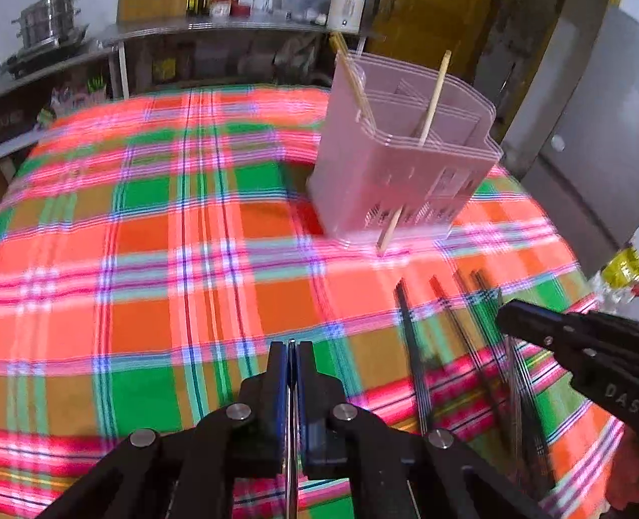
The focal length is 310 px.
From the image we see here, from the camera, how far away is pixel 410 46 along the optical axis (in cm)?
133.3

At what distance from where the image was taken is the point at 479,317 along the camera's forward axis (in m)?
0.254

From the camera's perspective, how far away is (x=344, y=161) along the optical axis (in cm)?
23.4

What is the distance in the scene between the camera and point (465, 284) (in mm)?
276

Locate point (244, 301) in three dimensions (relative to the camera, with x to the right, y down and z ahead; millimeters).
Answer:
(-53, 30, 213)

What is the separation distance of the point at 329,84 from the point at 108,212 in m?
1.537

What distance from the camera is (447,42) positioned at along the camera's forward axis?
1385 millimetres

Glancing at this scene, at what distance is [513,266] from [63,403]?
43.9cm

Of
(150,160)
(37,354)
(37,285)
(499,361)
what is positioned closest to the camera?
(37,354)

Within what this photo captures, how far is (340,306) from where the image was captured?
0.754ft

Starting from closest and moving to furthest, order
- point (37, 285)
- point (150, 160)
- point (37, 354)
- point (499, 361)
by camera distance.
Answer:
point (37, 354)
point (37, 285)
point (499, 361)
point (150, 160)

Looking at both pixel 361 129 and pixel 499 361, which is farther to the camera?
pixel 499 361

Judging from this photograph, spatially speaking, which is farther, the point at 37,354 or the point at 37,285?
the point at 37,285

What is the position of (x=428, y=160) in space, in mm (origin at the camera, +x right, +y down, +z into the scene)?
(83, -74, 214)

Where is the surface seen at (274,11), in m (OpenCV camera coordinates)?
(-0.191, -1.251, 1.169)

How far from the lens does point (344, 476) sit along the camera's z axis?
0.066 m

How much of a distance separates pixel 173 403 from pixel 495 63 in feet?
13.701

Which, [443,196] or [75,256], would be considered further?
[443,196]

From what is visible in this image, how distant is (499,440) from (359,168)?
241 mm

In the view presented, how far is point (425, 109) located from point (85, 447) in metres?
0.352

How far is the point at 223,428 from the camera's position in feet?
0.223

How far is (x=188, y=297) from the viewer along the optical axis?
0.669 ft

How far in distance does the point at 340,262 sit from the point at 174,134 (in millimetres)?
249
